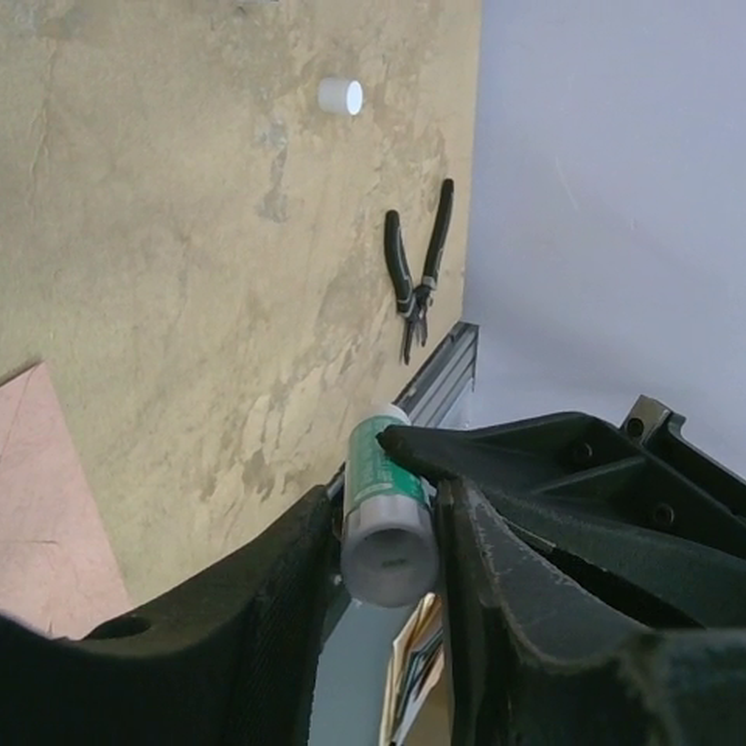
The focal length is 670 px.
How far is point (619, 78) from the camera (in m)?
0.634
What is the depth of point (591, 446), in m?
0.196
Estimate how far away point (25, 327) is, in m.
0.253
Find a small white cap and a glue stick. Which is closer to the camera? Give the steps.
Small white cap: pixel (339, 89), depth: about 39.5 cm
Glue stick: pixel (389, 544), depth: about 13.0 cm
Comparison: 13.0 < 39.5
Closer to the camera: glue stick
